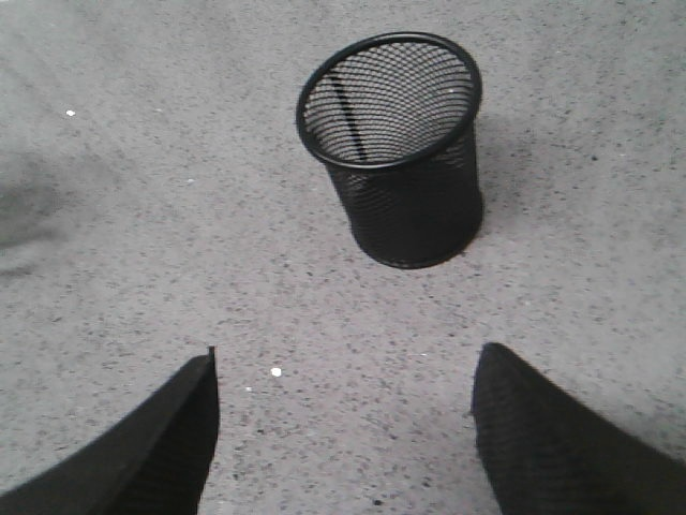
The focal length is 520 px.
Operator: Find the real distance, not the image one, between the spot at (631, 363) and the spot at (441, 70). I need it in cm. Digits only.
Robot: 16.9
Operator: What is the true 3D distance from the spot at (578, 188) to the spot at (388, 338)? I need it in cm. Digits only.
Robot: 14.0
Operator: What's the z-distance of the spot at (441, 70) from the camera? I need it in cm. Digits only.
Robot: 27.0
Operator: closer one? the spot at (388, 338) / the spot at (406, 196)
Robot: spot at (406, 196)
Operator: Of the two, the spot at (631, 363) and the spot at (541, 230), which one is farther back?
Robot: spot at (541, 230)
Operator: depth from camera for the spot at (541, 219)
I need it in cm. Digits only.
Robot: 29.9
